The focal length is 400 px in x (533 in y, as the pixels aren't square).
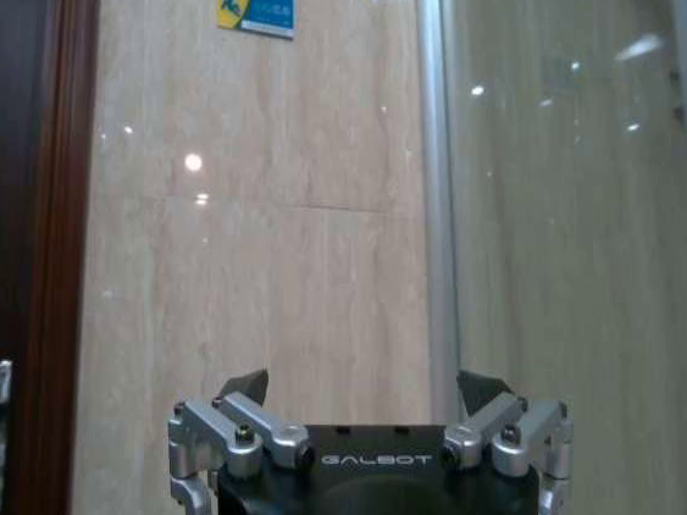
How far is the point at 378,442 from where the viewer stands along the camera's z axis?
14.8 cm

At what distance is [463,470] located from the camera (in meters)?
0.138

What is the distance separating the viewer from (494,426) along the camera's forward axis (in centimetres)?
15.1

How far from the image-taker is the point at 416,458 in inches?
5.54

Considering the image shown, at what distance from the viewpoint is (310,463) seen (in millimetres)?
137

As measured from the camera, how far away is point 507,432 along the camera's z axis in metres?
0.143

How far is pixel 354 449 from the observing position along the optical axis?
0.145m
